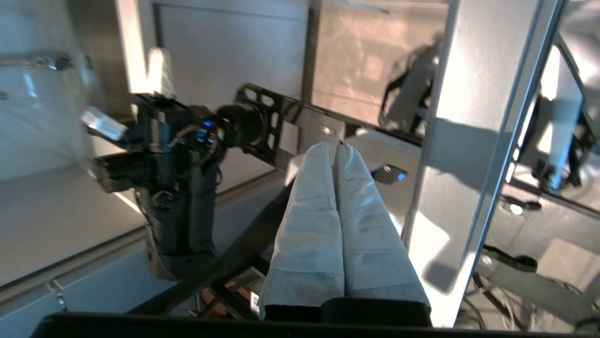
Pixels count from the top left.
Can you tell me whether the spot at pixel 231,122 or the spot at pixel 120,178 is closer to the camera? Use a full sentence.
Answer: The nearer to the camera, of the spot at pixel 231,122 and the spot at pixel 120,178, is the spot at pixel 120,178.
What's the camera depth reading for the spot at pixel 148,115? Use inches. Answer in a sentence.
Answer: The distance between the camera and the spot at pixel 148,115 comes out to 15.8 in.
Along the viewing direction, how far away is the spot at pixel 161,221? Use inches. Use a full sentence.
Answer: Looking through the camera, the spot at pixel 161,221 is about 18.7 in away.
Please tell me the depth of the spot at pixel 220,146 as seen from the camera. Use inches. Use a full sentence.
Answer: As far as I can tell, the spot at pixel 220,146 is 19.6 in from the camera.
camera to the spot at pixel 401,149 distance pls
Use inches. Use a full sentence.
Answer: The range from the camera to the spot at pixel 401,149 is 17.2 in.
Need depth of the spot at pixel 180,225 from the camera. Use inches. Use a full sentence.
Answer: In camera coordinates, the spot at pixel 180,225 has a depth of 19.9 in.
